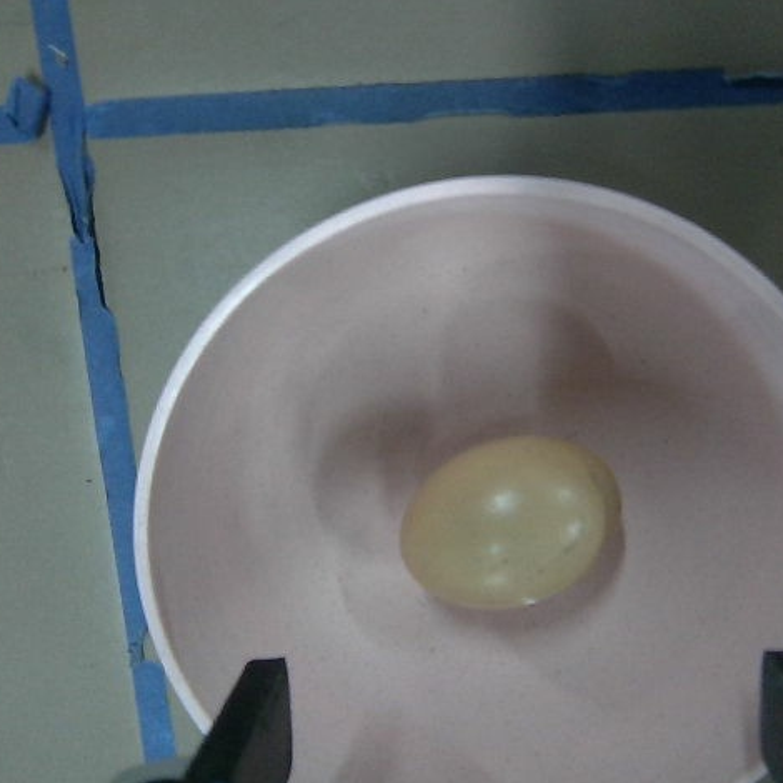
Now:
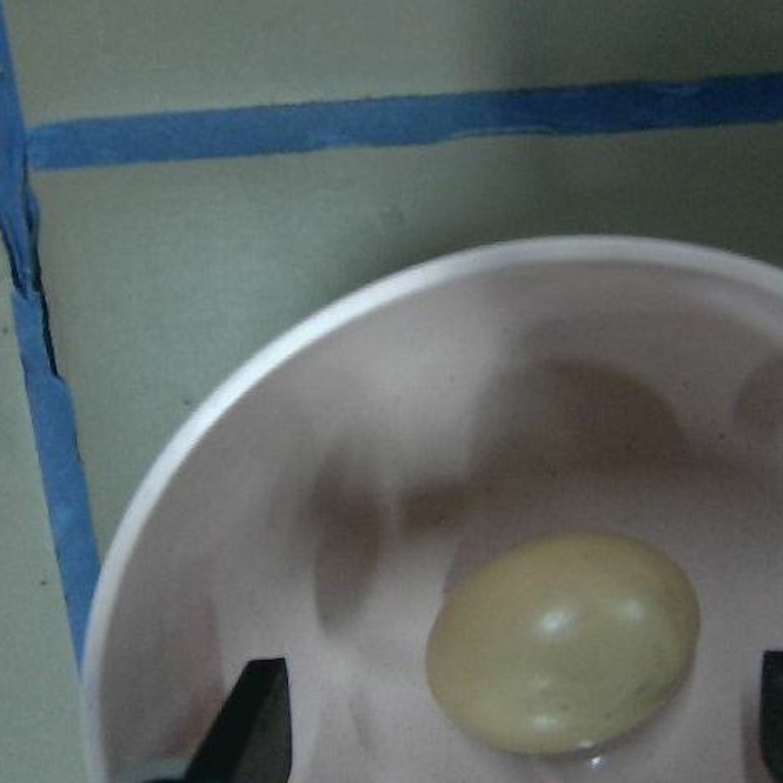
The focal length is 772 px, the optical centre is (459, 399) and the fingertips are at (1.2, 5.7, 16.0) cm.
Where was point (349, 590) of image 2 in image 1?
[340, 487]
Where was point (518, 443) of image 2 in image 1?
[481, 369]
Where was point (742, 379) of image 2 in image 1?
[654, 311]
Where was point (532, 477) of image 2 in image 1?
[492, 397]
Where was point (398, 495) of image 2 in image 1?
[382, 407]
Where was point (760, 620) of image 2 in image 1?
[674, 514]
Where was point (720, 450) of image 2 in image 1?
[642, 374]
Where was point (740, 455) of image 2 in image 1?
[657, 379]
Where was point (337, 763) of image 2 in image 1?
[327, 624]
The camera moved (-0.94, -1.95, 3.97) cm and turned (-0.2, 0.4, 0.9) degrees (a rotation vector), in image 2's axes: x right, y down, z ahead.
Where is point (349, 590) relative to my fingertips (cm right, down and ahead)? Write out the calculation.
Match in image 1: (340, 487)
Lens distortion: small
Without the rotation = (340, 487) rotated by (0.2, -0.4, -0.9) degrees = (336, 486)
Parallax in y = 486 − 590 = -104 px
Pixels from centre = 486 − 399 = 87 px
Depth = (focal length × move down − pixels from centre × move ahead) ÷ parallax = (772 × (-1.95) − 87 × 3.97) ÷ (-104) = (-1505.4 − 345.39) ÷ (-104) = -1850.79 ÷ (-104) = 17.8 cm
Right of the camera = (x − centre x) × depth ÷ focal length = (349 − 459) × 17.8 ÷ 772 = -2.5 cm
Down from the camera = (y − centre y) × depth ÷ focal length = (590 − 399) × 17.8 ÷ 772 = 4.4 cm
From the fingertips = (right, down, depth) − fingertips = (-2.5, 4.4, 17.8) − (1.2, 5.7, 16.0) = (-3.7, -1.3, 1.8) cm
Is that point where the fingertips would close? no
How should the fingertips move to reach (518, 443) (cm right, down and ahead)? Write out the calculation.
Match in image 1: (481, 369)
Lens distortion: small
Without the rotation = (481, 369) rotated by (0.2, -0.4, -0.9) degrees = (475, 366)
Parallax in y = 366 − 443 = -77 px
Pixels from centre = 366 − 399 = -33 px
Depth = (focal length × move down − pixels from centre × move ahead) ÷ parallax = (772 × (-1.95) − (-33) × 3.97) ÷ (-77) = (-1505.4 − (-131.01)) ÷ (-77) = -1374.39 ÷ (-77) = 17.8 cm
Right of the camera = (x − centre x) × depth ÷ focal length = (518 − 459) × 17.8 ÷ 772 = 1.4 cm
Down from the camera = (y − centre y) × depth ÷ focal length = (443 − 399) × 17.8 ÷ 772 = 1.0 cm
From the fingertips = (right, down, depth) − fingertips = (1.4, 1.0, 17.8) − (1.2, 5.7, 16.0) = (0.2, -4.7, 1.8) cm
Is that point where the fingertips would close? no
